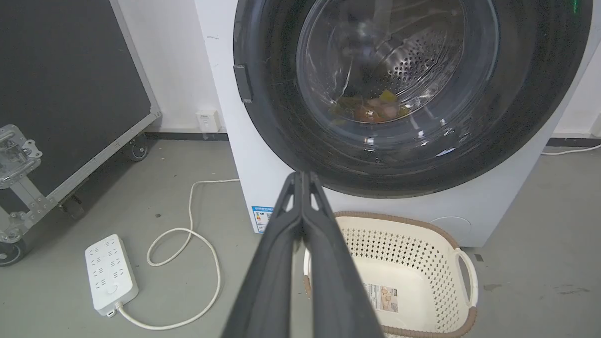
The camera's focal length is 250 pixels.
Input: Is the point at (63, 80) farther from the camera than the door at (536, 90)? (Y/N)
Output: Y.
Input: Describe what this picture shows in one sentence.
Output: A gripper points toward a white front-loading washing machine with a plastic basket on the grey floor in front of it and a white power strip off to the left.
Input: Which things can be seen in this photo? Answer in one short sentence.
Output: A front-loading washing machine, a cream laundry basket, a white power strip with a cord, a dark board on a wheeled frame, and the gripper are in view.
Input: Which is closer to the camera if you compare point (415, 25) and point (39, 149)?
Output: Looks like point (415, 25).
Input: What's the length of the vector from the point at (63, 80) to the door at (536, 90)?
Output: Best guess: 115.1 centimetres.
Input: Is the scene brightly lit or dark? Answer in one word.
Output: Bright
